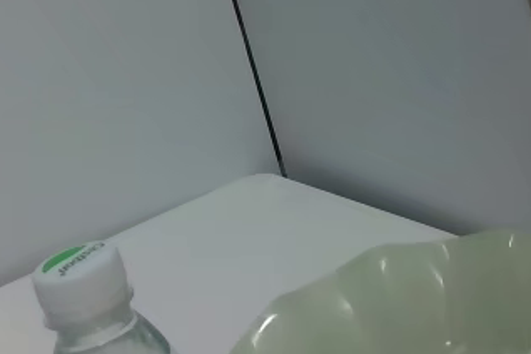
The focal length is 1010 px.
Operator: Ignore everything else; how wide is the bottle cap? Report lengths in m. Tell me briefly.
Robot: That'd be about 0.031 m.
Operator: Please tell me the depth of the bottle cap as seen from the camera. Report lengths in m. Tell me briefly.
Robot: Looks like 0.352 m.
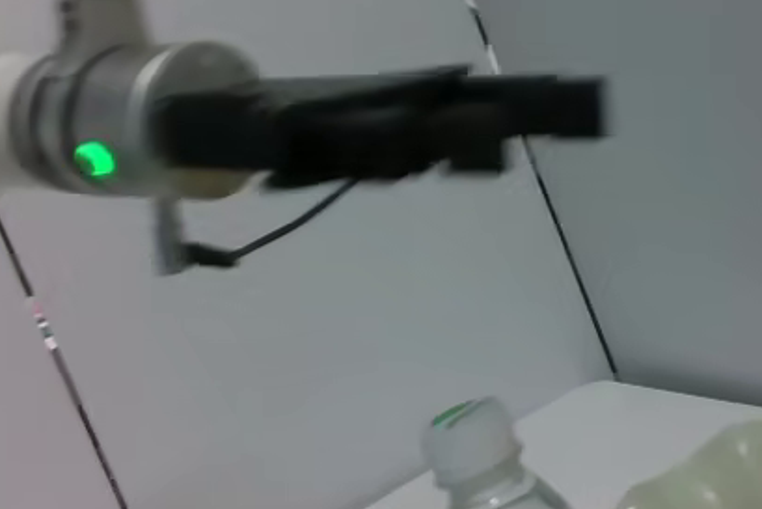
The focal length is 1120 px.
Operator: Please tell me the depth of the bottle cap as seen from the camera. Report lengths in m. Tell me briefly.
Robot: Looks like 0.383 m.
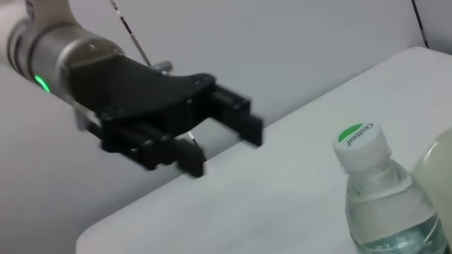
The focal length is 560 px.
Operator: Please tell me the depth of the bottle cap as seen from the camera. Report lengths in m. Tell me briefly.
Robot: Looks like 0.333 m.
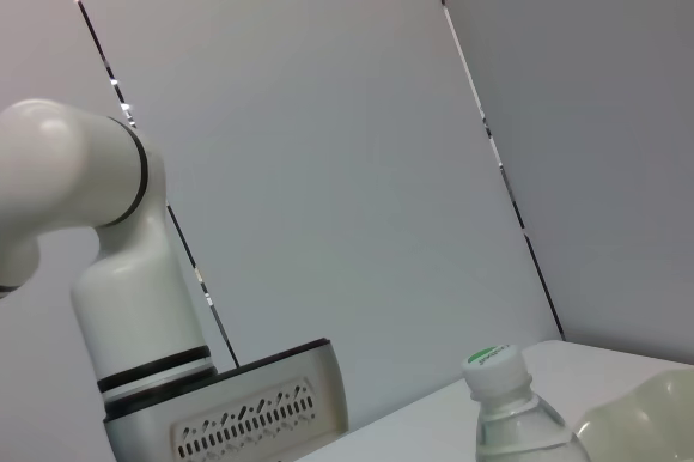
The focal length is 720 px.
Operator: Please tell me the depth of the bottle cap as seen from the camera. Report lengths in m. Tell me briefly.
Robot: Looks like 0.371 m.
